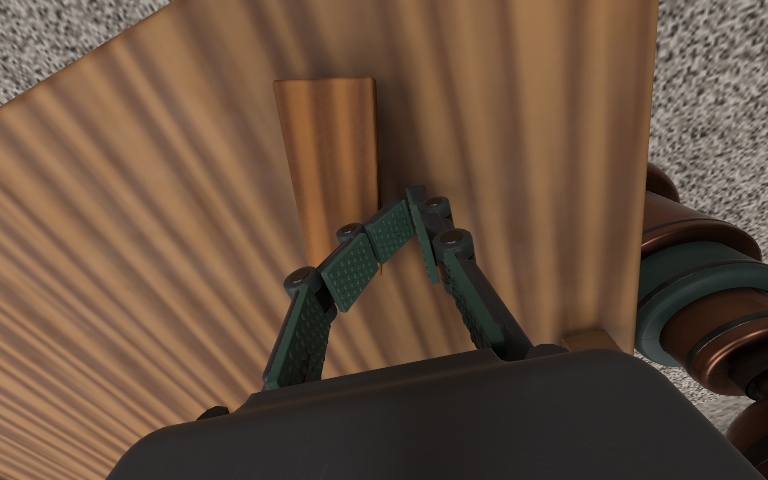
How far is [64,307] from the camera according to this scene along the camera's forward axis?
25.5 cm

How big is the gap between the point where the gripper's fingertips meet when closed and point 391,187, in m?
0.032

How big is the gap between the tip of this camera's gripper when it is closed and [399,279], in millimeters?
71

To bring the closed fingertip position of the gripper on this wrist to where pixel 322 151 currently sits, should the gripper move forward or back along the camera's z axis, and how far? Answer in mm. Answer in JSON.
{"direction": "back", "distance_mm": 21}

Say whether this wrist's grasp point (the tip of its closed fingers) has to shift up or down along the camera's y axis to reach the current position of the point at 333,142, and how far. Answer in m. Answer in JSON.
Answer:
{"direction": "up", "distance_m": 0.042}

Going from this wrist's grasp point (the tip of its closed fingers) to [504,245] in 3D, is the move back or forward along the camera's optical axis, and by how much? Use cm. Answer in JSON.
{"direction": "forward", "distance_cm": 3.8}

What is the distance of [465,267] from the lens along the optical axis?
0.307ft

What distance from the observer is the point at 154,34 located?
0.494 ft

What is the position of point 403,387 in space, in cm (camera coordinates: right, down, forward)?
(0.3, 2.4, 4.5)

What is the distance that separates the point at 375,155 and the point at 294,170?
4.7 cm

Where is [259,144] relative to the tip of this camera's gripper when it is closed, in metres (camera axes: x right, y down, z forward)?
(-0.084, -0.052, 0.007)

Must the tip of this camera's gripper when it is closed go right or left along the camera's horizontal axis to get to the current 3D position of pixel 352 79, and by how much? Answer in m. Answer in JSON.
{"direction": "left", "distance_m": 0.018}

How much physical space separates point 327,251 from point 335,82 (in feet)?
0.319

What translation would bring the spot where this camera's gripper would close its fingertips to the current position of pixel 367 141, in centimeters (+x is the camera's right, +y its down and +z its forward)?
(-1.2, -4.2, -2.4)

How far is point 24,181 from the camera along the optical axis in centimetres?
19.5

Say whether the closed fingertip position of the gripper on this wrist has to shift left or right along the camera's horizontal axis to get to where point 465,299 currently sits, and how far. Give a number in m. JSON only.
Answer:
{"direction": "right", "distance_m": 0.022}

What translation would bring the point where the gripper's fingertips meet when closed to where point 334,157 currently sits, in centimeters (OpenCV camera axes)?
(-3.0, -3.5, -2.0)

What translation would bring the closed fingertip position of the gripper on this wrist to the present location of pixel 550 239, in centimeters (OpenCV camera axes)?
(12.1, 1.0, 3.4)

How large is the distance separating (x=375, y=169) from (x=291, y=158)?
47mm

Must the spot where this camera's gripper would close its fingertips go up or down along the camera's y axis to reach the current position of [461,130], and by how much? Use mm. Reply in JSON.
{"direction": "up", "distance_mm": 58}
